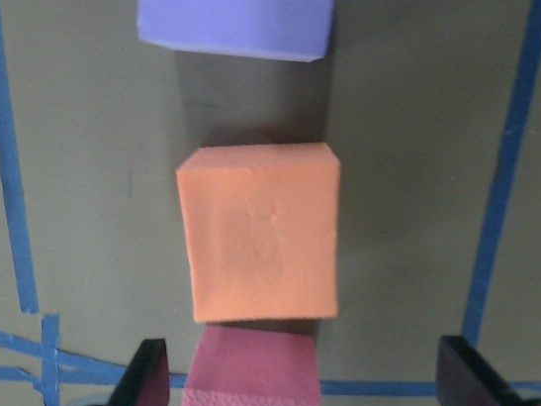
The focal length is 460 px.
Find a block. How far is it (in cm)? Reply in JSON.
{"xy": [259, 203], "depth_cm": 17.4}
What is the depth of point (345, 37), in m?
0.20
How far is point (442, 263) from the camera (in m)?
0.24
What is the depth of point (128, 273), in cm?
24.2
